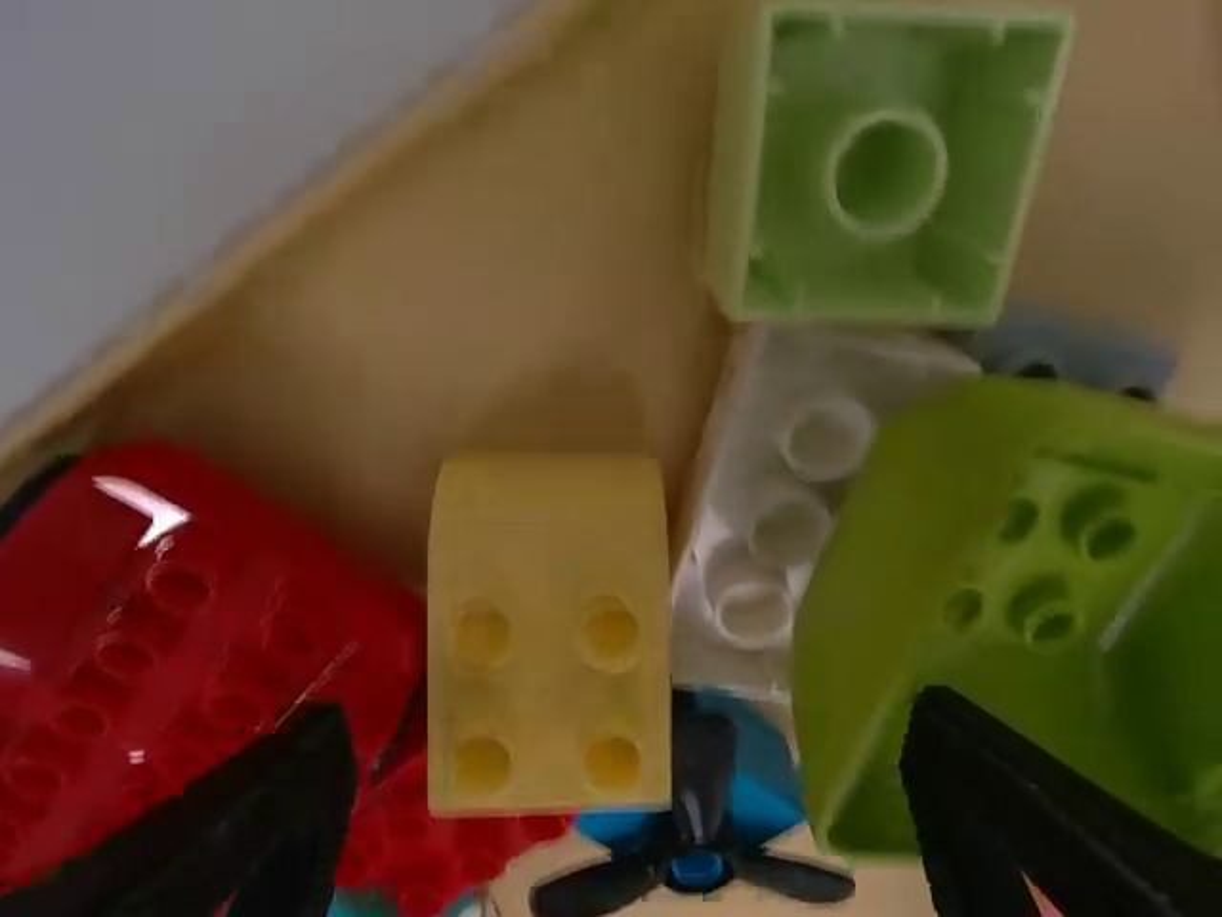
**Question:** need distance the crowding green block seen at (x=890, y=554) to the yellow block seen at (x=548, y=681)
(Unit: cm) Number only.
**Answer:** 4.9

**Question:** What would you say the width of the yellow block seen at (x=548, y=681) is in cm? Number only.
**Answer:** 3.3

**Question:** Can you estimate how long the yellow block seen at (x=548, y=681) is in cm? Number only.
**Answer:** 5.1

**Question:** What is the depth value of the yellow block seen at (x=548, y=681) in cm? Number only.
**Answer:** 10.1

